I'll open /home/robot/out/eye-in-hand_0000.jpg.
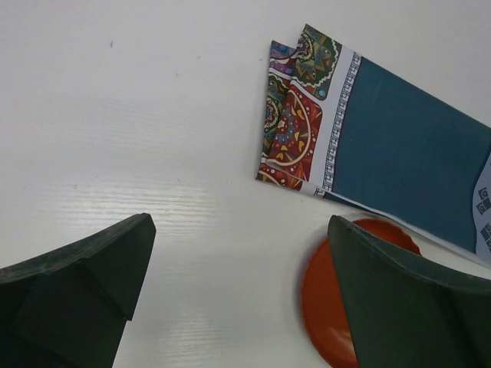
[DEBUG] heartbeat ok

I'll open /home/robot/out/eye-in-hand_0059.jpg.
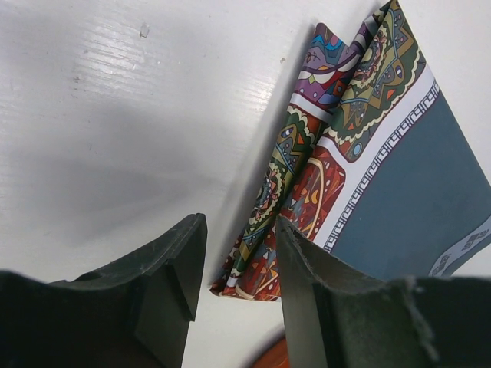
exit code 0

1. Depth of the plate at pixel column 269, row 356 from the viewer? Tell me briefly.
Estimated at 26.0 cm.
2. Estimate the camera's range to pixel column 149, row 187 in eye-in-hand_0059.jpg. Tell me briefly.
Somewhere near 15.5 cm.
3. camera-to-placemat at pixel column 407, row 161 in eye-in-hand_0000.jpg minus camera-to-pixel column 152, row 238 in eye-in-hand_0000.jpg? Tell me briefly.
24.4 cm.
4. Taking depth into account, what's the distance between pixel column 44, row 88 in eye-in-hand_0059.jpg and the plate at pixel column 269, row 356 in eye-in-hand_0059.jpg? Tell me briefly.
Straight line: 25.6 cm.
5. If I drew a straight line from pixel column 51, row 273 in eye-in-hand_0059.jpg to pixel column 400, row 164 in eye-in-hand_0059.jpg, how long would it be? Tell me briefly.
Somewhere around 25.4 cm.
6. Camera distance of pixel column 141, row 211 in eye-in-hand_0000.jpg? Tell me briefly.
Approximately 29.3 cm.
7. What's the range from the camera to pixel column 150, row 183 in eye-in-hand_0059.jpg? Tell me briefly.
15.4 cm.
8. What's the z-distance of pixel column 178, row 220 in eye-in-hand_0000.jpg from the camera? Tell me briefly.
It's 30.2 cm away.
